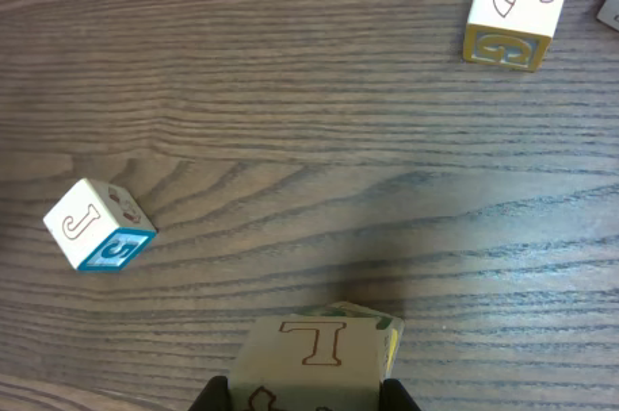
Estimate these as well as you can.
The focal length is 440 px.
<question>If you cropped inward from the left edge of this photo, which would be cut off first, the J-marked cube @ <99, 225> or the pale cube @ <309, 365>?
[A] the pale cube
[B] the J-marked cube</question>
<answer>B</answer>
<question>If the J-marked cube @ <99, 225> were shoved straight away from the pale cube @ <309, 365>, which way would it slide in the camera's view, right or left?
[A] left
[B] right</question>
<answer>A</answer>
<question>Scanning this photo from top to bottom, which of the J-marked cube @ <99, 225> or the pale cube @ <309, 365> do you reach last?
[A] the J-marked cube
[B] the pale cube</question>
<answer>B</answer>
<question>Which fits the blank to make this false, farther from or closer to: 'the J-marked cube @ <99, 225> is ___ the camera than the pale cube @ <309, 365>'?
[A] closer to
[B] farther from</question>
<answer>A</answer>
